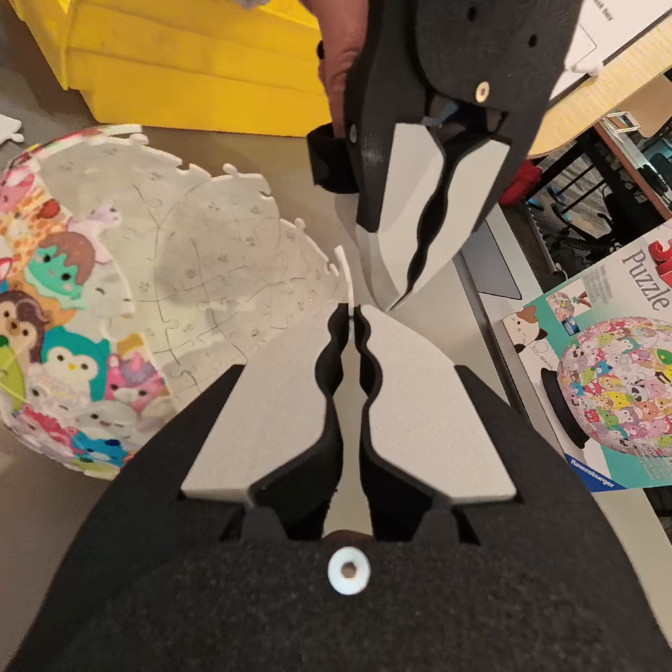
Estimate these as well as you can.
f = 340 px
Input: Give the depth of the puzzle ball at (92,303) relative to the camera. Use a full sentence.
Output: The camera sees the puzzle ball at (92,303) at a depth of 0.086 metres.
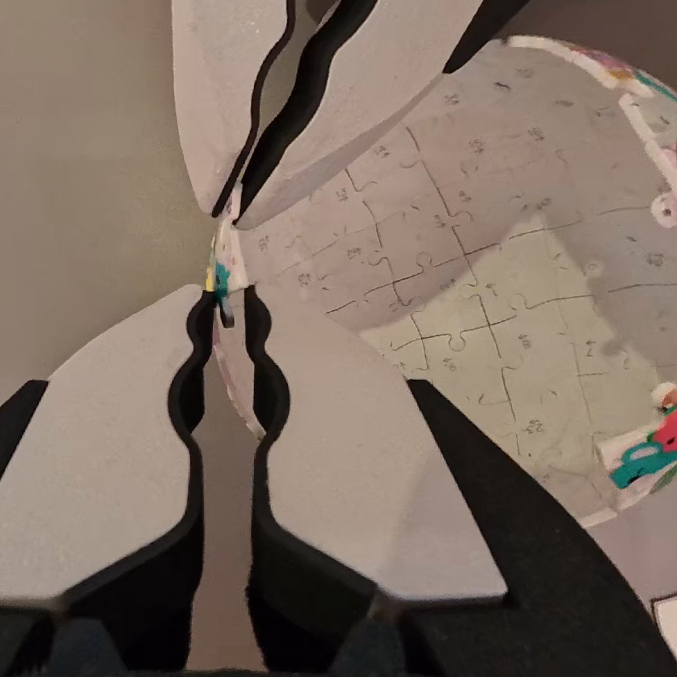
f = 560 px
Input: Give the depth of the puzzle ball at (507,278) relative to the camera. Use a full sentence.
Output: The camera sees the puzzle ball at (507,278) at a depth of 0.162 metres.
